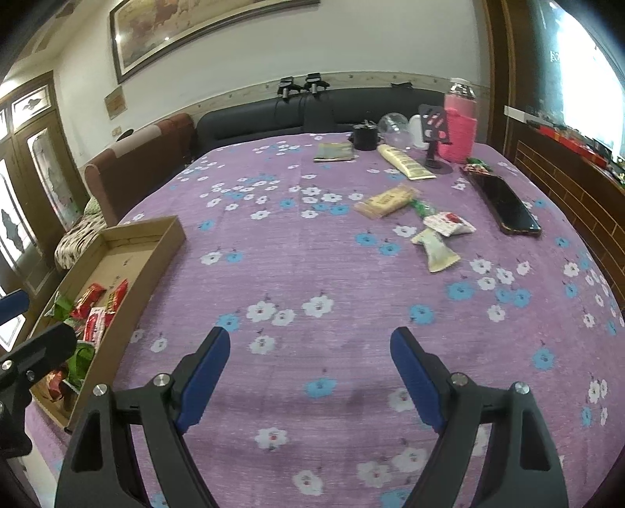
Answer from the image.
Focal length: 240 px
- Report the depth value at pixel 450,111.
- 32.8 cm
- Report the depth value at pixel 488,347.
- 14.1 cm
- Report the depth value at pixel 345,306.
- 19.5 cm
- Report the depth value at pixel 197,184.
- 46.2 cm
